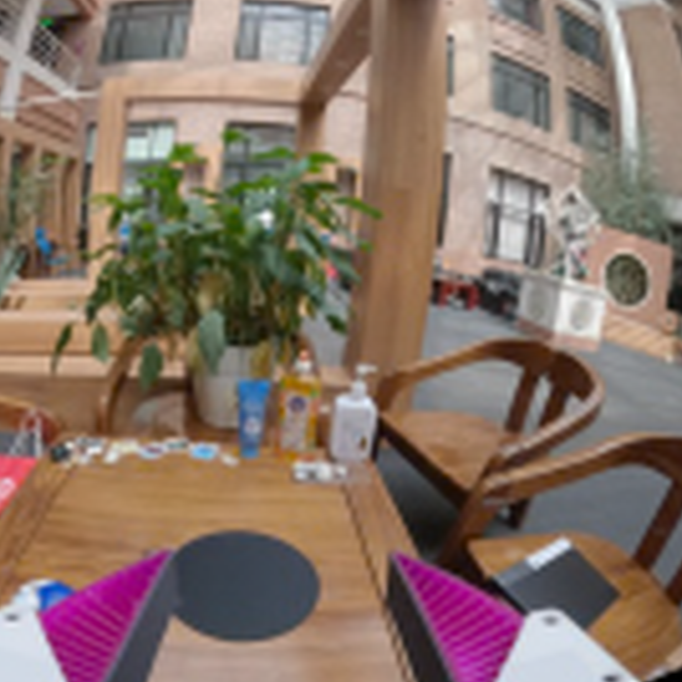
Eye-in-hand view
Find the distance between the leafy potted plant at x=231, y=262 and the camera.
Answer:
Approx. 1.31 meters.
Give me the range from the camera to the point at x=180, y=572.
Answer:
Approx. 0.51 meters.
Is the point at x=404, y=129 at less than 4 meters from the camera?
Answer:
Yep.
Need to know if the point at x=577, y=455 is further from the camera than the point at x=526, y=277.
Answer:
Nope.
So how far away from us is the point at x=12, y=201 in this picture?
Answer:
Approx. 4.91 meters.
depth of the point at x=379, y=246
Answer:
Approx. 1.91 meters.
